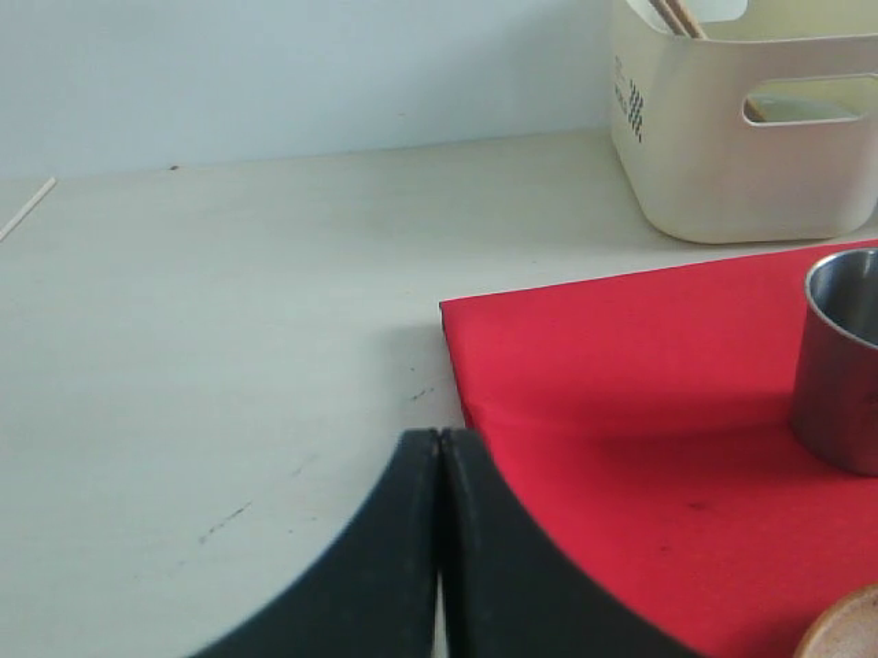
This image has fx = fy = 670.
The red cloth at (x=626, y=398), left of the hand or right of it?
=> That's right.
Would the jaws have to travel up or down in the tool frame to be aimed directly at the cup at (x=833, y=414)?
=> To aim directly at the cup at (x=833, y=414), the end effector must shift, in its own frame, down.
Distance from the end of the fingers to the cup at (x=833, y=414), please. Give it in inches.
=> Close to 9.4 in.
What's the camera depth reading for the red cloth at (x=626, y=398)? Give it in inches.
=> Estimated at 13.7 in.
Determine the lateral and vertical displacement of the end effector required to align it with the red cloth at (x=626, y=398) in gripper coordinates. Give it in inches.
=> Shift 3.8 in to the right and 3.8 in down.
